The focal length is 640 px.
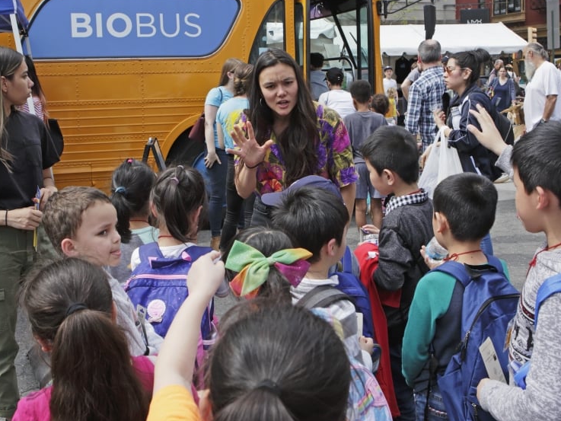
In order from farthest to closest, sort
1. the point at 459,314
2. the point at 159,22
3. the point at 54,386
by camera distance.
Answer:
the point at 159,22 > the point at 459,314 > the point at 54,386

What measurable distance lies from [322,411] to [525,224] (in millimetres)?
1105

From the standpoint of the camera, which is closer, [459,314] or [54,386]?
[54,386]

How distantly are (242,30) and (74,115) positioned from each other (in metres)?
2.05

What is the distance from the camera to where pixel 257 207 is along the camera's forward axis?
343 cm

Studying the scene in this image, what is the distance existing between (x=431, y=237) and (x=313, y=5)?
5.30 meters

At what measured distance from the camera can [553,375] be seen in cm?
169

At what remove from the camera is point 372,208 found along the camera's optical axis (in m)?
6.70

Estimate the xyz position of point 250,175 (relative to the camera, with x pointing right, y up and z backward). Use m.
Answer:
(-0.15, 0.18, -3.28)

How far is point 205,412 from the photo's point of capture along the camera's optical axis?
128cm

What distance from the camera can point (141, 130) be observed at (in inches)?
268

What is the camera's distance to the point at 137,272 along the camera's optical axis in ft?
8.69

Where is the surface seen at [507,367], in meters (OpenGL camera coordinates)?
(0.72, -0.50, -2.08)

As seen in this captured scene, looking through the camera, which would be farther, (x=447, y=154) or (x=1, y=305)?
(x=447, y=154)

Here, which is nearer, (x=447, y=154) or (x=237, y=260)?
(x=237, y=260)

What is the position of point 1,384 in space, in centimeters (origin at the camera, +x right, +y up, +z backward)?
(-133, -82, -306)

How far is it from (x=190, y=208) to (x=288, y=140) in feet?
2.62

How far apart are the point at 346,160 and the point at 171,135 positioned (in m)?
3.81

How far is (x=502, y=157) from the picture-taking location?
7.70 ft

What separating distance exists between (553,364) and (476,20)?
20.8m

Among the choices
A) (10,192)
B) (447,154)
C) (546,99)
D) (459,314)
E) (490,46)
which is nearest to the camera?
(459,314)

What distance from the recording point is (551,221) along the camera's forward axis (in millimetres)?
1904

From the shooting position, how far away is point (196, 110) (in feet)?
22.9
